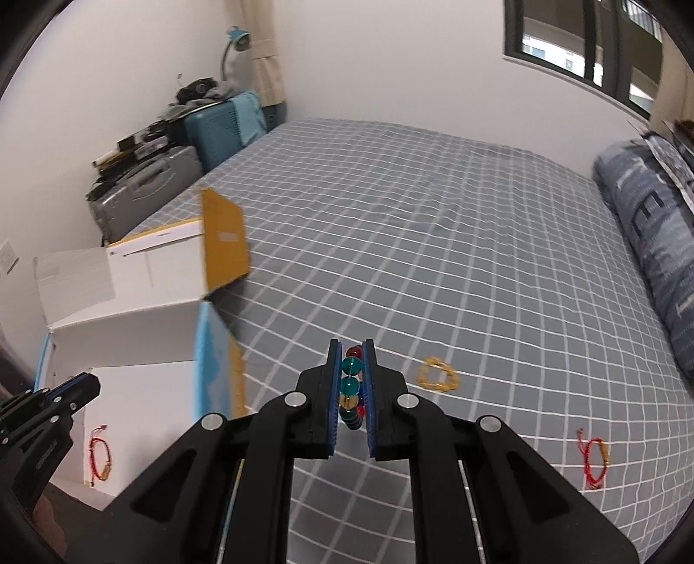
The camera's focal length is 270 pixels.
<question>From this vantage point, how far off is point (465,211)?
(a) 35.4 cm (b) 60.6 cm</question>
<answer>b</answer>
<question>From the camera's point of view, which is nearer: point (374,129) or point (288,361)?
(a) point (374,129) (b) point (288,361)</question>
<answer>b</answer>
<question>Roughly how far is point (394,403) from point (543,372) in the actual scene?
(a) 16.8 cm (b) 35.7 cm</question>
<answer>b</answer>
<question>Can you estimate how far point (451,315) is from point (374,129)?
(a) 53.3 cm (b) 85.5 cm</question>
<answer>b</answer>
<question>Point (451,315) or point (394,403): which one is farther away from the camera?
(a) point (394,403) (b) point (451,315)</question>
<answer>b</answer>
